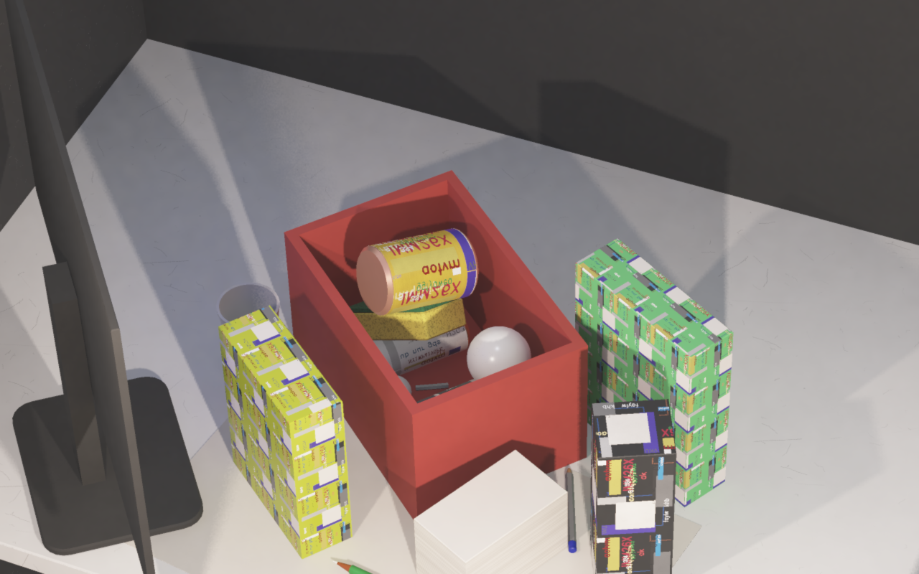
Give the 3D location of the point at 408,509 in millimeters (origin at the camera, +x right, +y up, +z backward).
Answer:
(-53, -230, -3180)

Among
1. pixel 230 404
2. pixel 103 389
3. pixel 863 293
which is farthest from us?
pixel 863 293

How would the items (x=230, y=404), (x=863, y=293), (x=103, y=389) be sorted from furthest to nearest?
(x=863, y=293), (x=230, y=404), (x=103, y=389)

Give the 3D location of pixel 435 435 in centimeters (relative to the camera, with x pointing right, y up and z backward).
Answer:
(-2.4, -15.0, -308.9)

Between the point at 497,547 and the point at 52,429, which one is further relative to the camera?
the point at 52,429

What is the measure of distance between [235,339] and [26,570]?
2.825 ft

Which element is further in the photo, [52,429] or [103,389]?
[52,429]

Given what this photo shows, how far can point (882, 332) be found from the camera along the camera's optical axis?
3.353 m

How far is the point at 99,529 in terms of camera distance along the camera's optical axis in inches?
124.62

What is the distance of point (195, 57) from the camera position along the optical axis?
3709 millimetres

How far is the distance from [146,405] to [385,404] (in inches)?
12.21

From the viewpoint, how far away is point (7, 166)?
11.392 ft

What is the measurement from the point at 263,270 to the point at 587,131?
412mm

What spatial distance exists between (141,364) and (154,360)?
0.048 feet

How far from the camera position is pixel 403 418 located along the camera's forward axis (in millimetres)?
3083

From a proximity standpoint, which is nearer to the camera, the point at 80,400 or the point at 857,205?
the point at 80,400

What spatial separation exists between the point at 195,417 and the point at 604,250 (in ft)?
1.611

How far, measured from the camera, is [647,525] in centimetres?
302.8

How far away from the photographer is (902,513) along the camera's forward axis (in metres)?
3.169

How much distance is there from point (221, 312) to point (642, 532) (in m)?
0.552

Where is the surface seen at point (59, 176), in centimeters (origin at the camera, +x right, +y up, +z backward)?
(-37.8, 10.4, -290.2)

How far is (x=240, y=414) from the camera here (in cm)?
314.2

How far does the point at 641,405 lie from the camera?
300.1cm
